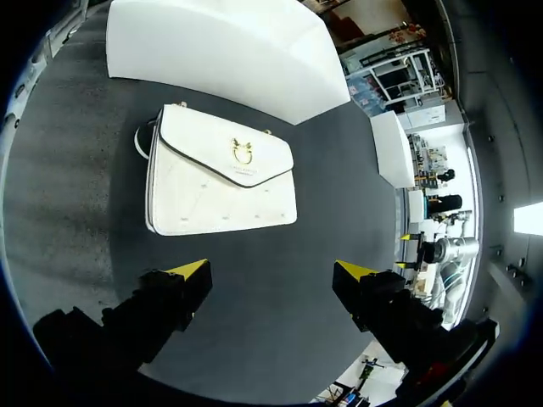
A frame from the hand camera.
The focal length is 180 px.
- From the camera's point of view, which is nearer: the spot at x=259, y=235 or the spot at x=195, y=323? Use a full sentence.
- Looking at the spot at x=259, y=235 and the spot at x=195, y=323, what sits nearer the lens is the spot at x=195, y=323.
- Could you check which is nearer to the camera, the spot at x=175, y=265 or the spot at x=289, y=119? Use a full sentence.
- Weighing the spot at x=175, y=265 against the spot at x=289, y=119 for camera distance, the nearer is the spot at x=175, y=265.
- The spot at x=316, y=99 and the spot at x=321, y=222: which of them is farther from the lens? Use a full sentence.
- Of the spot at x=316, y=99 and the spot at x=321, y=222, the one farther from the camera is the spot at x=321, y=222.
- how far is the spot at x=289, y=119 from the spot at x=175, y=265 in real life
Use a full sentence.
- A string stretched from the spot at x=175, y=265 to the spot at x=289, y=119 would measure 13.2in.
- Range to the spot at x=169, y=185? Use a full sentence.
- From the viewpoint of this photo, the spot at x=169, y=185 is 5.5in away.
